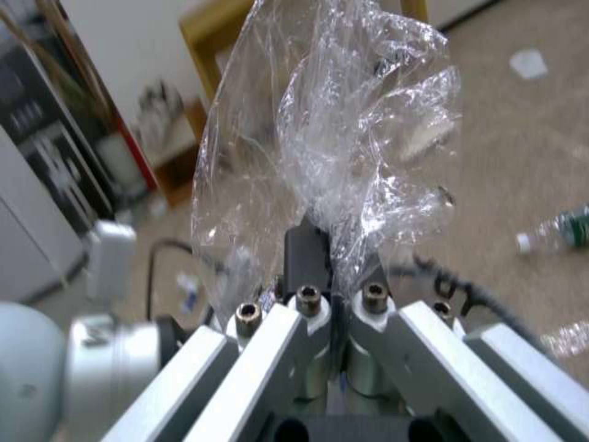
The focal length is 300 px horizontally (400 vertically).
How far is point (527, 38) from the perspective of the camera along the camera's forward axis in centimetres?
148.5

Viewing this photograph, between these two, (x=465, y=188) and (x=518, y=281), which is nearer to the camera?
(x=518, y=281)

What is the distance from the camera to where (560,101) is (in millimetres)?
1025

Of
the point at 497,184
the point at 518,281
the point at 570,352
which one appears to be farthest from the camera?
the point at 497,184

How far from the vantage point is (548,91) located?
3.618 ft

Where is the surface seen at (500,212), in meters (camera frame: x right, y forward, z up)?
(0.571, 0.820, 0.019)

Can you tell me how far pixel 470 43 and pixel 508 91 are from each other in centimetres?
70.5

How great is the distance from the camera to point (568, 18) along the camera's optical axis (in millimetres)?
1420

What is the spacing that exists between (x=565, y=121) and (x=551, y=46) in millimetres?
562

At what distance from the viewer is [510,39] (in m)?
1.57

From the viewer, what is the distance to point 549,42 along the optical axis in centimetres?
134.3

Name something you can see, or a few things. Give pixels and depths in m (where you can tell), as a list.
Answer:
- small plastic bottle (555, 229): 0.670 m
- crumpled clear plastic bag (343, 140)

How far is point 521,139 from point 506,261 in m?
0.46

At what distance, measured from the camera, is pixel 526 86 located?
118.7 cm

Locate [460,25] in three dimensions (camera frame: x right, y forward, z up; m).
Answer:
(1.184, 2.116, 1.048)

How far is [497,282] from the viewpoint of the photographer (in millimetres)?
685

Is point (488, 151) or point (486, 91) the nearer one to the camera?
point (488, 151)

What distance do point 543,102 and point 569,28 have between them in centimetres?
55.7
